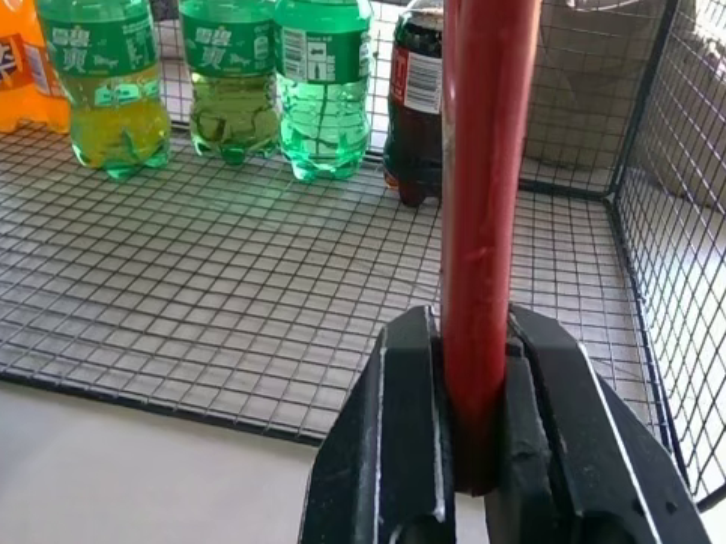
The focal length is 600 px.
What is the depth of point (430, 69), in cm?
30.9
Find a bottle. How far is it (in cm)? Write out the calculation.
Location: (322, 14)
Endpoints: (275, 45), (369, 45)
Apparent span = 369 - 275 = 94 px
Physical span: about 5.3 cm
Depth = focal length * physical span / apparent span = 600 * 5.3 / 94 = 33.8 cm
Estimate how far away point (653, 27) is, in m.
0.374
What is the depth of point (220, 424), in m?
0.221
